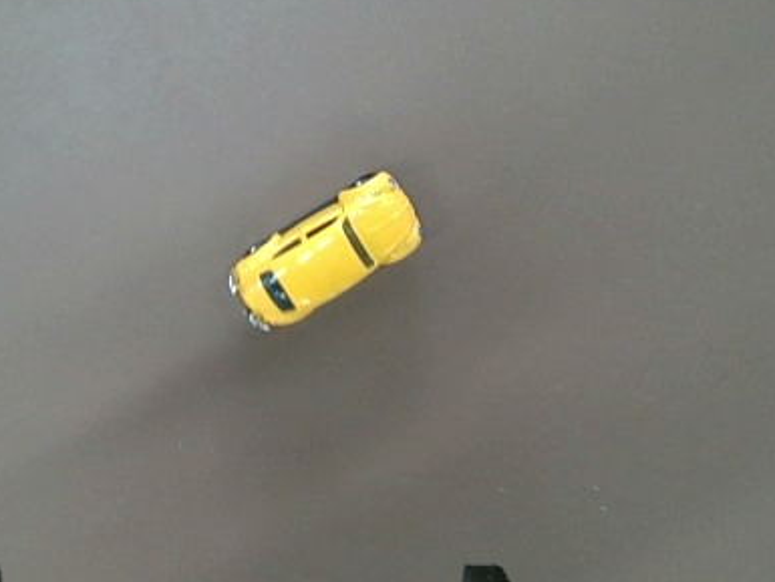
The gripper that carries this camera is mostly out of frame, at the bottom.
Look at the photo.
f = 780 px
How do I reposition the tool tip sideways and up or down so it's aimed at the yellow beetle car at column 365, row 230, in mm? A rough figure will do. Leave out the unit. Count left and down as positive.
[-54, -69]

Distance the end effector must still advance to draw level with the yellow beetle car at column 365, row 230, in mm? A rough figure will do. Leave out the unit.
264

